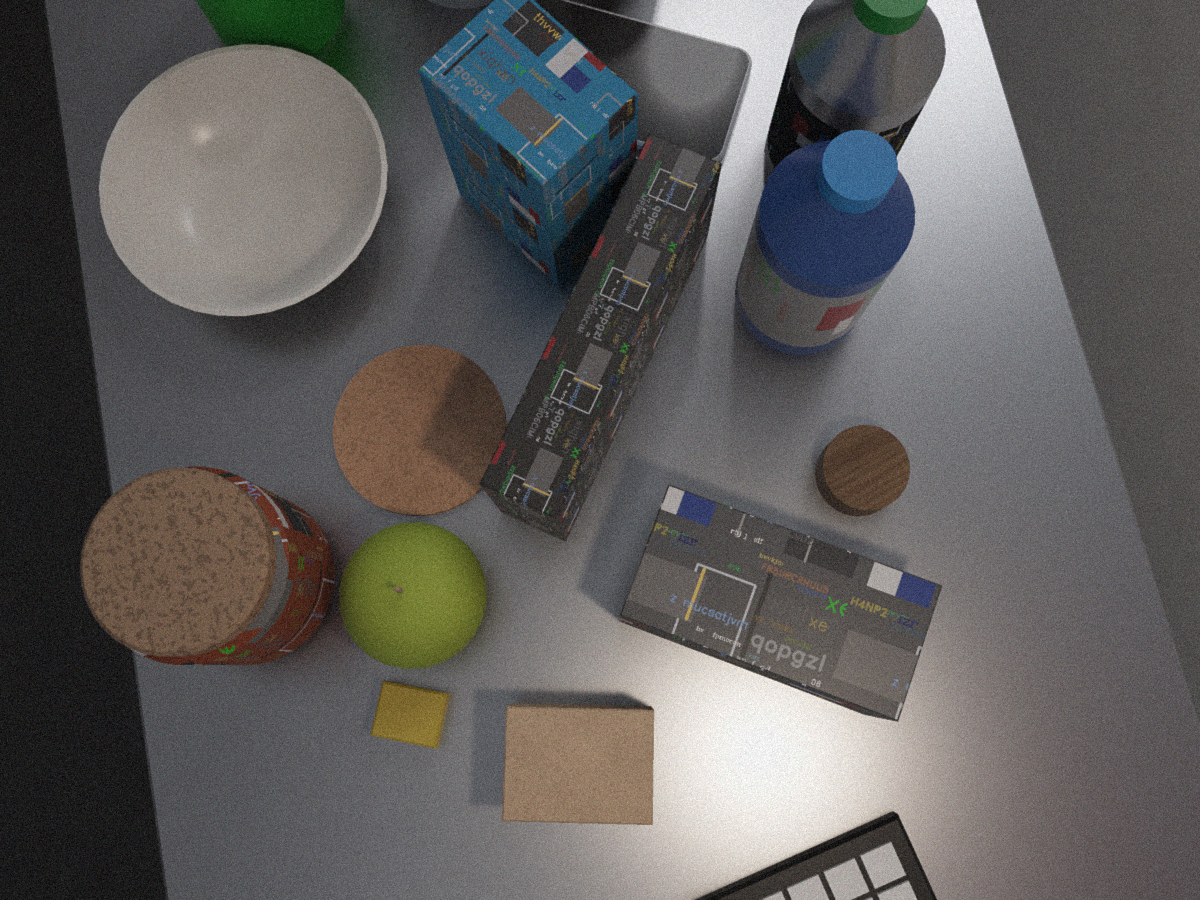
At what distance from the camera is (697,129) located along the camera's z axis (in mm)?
621

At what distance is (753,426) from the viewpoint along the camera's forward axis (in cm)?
59.8

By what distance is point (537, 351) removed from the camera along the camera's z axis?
0.608m

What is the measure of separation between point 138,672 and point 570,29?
0.411 metres

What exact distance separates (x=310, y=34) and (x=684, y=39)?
20.5 centimetres

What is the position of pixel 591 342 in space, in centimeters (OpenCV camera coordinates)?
(-0.4, -4.8, 50.9)

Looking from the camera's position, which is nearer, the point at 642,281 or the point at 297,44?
the point at 642,281

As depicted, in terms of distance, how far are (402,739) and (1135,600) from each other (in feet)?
1.223

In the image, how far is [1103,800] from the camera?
1.840 feet

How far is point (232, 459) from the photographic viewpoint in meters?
0.600

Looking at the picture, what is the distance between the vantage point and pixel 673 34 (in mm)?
631

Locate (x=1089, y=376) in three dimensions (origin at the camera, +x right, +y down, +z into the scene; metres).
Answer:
(0.256, -0.038, 0.600)

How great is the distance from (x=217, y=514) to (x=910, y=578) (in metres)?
0.303

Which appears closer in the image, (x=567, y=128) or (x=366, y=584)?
(x=567, y=128)

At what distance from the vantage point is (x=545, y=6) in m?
0.636

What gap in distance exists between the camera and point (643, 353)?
553 mm
